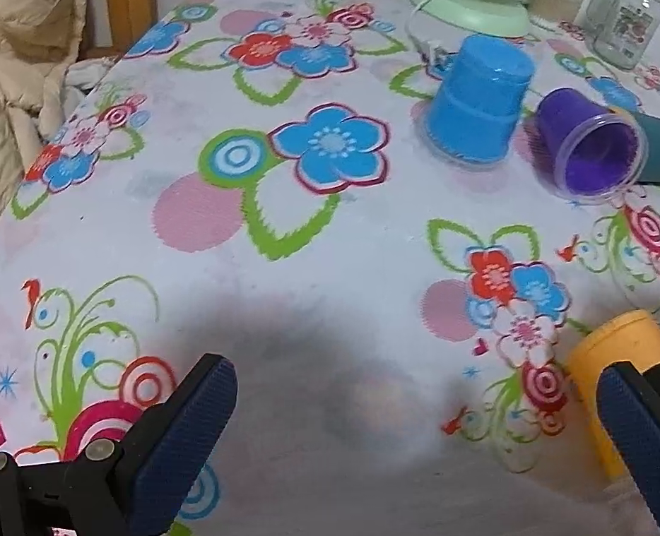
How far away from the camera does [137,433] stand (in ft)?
0.266

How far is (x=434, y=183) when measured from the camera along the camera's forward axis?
0.279m

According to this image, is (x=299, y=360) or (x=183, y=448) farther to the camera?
(x=299, y=360)

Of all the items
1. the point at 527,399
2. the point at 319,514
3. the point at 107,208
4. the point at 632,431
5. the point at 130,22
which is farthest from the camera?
the point at 130,22

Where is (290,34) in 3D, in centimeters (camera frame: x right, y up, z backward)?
(-4.7, 22.5, -38.2)

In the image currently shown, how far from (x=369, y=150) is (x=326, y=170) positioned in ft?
0.124

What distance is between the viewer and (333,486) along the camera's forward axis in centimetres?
17.0

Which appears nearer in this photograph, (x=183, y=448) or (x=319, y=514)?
(x=183, y=448)

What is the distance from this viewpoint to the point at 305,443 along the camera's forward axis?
0.181m

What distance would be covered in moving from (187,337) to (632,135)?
1.056 ft

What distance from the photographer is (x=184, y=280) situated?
8.71 inches

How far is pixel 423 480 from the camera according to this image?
174 mm

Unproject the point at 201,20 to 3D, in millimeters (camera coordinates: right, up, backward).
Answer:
(-147, 251, -388)

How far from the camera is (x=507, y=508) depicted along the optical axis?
6.50 inches

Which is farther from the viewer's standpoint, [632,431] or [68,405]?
[68,405]

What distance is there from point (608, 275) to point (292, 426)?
0.723 feet

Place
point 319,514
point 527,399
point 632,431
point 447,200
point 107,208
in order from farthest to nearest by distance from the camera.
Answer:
1. point 447,200
2. point 107,208
3. point 527,399
4. point 319,514
5. point 632,431

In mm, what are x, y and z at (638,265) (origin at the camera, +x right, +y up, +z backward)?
(218, -2, -254)

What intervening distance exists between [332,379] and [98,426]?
4.55 inches

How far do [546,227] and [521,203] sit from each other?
25 millimetres

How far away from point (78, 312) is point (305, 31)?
0.335 m

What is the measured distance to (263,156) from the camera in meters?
0.278

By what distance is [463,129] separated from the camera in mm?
269
